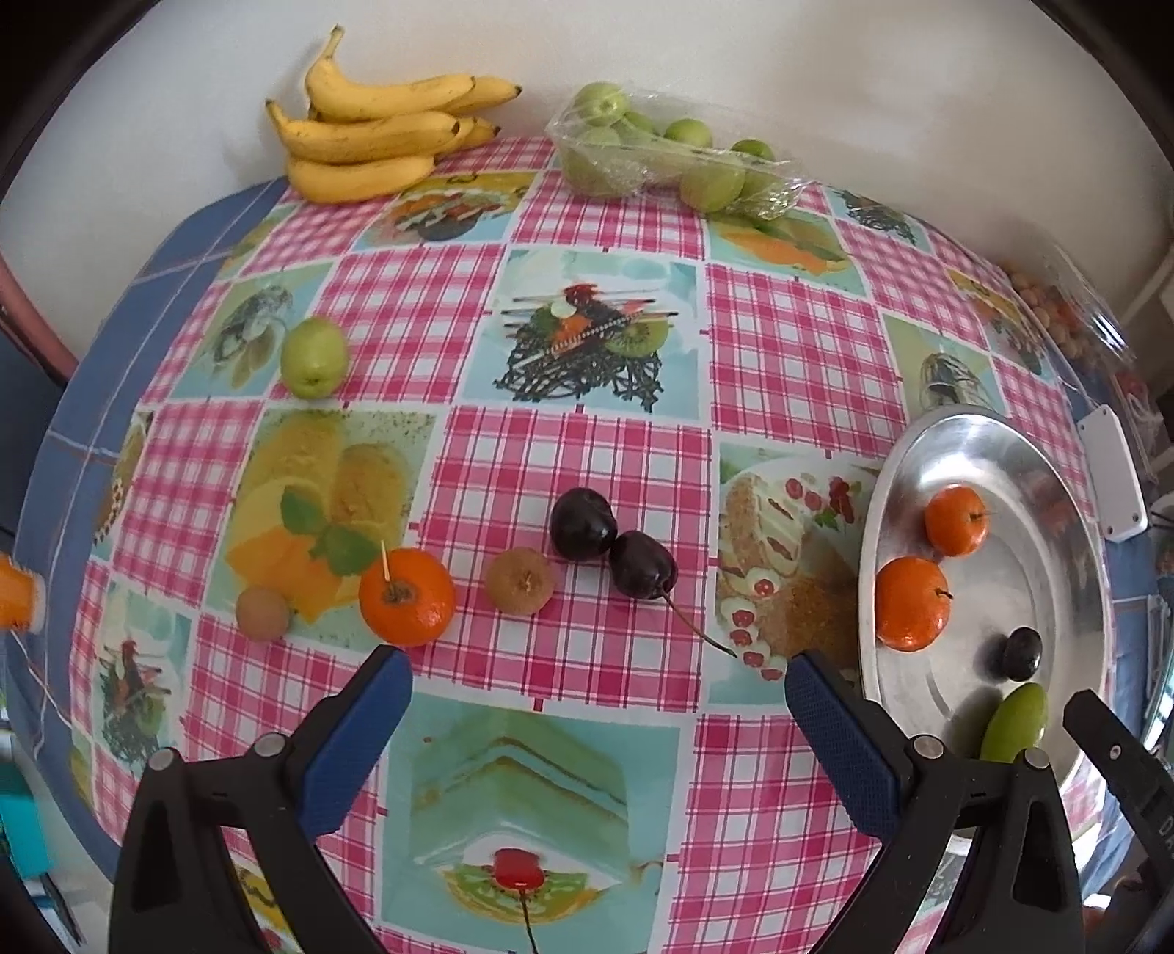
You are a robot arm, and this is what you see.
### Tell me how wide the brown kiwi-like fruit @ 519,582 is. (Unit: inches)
1.0 inches.

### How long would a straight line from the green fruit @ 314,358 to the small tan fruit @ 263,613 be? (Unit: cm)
12.3 centimetres.

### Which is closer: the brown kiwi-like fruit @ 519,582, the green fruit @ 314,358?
The brown kiwi-like fruit.

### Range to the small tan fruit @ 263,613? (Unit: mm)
150 millimetres.

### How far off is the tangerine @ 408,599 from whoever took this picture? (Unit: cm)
14.5 centimetres.

